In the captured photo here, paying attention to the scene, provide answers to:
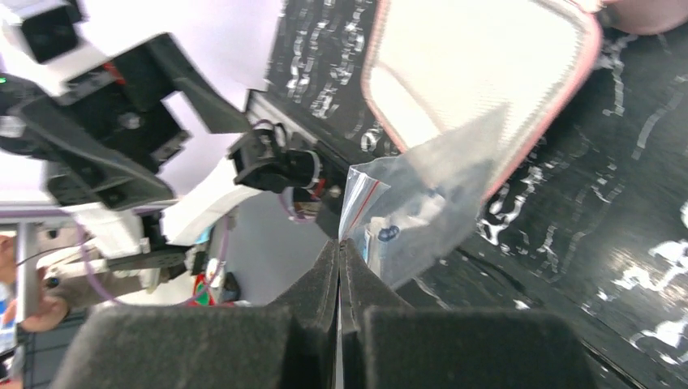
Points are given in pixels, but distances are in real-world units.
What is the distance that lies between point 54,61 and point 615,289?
1.632ft

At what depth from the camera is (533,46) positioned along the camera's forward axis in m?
0.275

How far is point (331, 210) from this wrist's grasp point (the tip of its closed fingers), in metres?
0.434

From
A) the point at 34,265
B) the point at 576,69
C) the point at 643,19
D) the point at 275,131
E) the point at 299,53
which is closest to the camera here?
the point at 576,69

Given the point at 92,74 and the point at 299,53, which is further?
the point at 299,53

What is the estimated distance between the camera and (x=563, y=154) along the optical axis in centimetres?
31.9

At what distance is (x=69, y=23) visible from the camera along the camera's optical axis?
10.93 inches

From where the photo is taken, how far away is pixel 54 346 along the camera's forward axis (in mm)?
2074

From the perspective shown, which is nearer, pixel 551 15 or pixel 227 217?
pixel 551 15

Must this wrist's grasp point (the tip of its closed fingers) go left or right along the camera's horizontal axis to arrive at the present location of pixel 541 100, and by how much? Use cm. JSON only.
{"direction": "right", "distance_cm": 16.5}

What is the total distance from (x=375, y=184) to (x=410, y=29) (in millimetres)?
318

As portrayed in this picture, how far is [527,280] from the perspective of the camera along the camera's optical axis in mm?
345

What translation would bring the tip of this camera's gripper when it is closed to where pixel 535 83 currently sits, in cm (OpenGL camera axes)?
(16.1, 11.0, -13.2)

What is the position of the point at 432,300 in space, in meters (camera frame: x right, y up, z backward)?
(0.106, -0.123, -0.424)

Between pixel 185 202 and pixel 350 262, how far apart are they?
1.732ft

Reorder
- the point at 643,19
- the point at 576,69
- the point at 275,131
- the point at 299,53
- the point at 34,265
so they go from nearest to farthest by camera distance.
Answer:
the point at 576,69 < the point at 643,19 < the point at 275,131 < the point at 299,53 < the point at 34,265

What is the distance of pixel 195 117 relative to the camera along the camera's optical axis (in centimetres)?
76.4

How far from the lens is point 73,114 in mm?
285

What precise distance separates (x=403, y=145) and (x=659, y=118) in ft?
0.805

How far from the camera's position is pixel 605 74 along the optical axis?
295mm

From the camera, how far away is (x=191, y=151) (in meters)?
0.798

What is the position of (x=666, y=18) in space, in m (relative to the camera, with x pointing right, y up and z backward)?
(0.246, 0.137, -0.267)

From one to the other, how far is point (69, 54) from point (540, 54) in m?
0.382

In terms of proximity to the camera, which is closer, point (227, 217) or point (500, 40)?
point (500, 40)

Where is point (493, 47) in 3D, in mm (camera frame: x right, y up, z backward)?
(131, 132, -306)

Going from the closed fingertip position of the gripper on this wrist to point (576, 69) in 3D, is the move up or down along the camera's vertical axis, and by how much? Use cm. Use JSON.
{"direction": "up", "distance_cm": 11.1}

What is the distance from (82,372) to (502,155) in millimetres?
340
